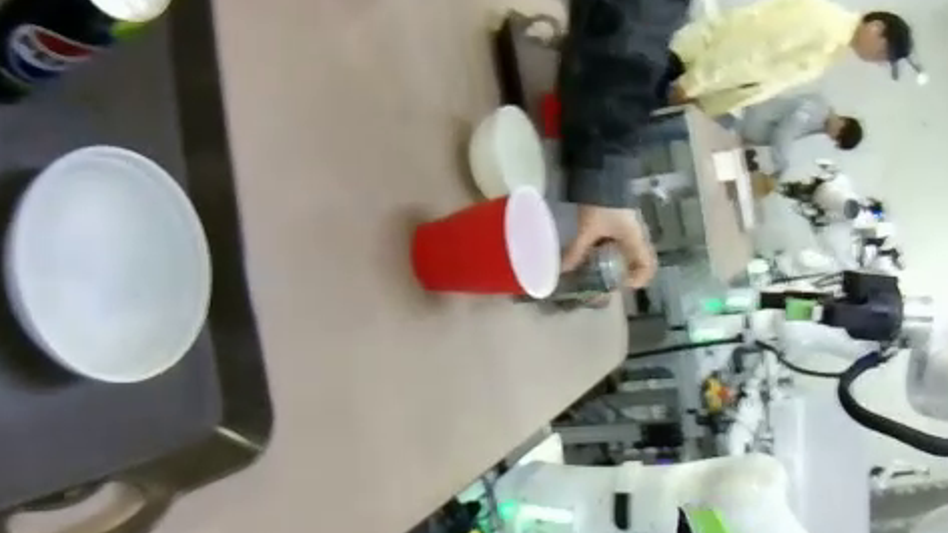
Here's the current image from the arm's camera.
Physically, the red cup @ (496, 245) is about 14.1 centimetres in length.
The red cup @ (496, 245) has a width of 8.0 centimetres.
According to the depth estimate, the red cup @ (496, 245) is 62.1 centimetres from the camera.
